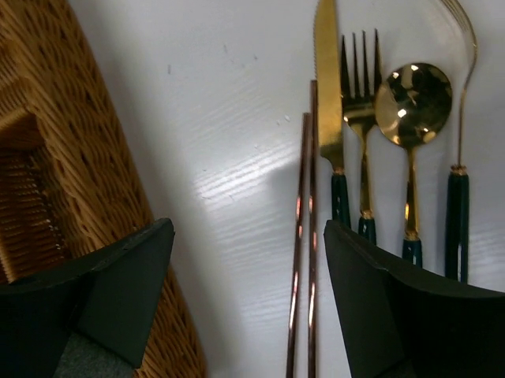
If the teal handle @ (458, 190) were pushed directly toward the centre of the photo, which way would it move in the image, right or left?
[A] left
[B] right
[A]
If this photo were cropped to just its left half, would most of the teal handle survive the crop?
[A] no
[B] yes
[A]
